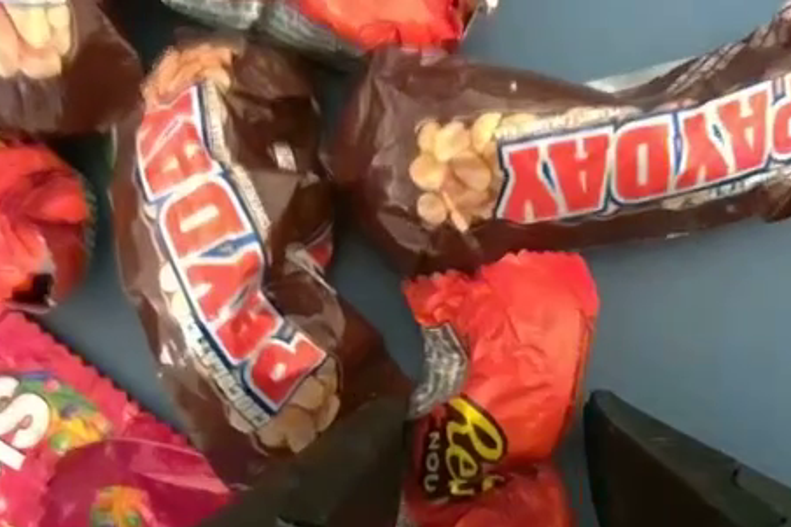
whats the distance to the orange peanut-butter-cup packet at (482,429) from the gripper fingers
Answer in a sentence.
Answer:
Right now, the orange peanut-butter-cup packet at (482,429) is 19 millimetres from the gripper tips.
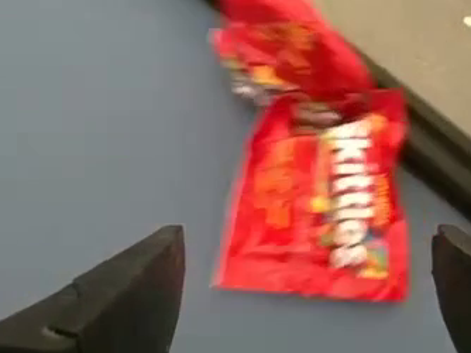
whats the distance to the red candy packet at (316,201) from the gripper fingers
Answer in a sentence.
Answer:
Right now, the red candy packet at (316,201) is 60 millimetres from the gripper tips.
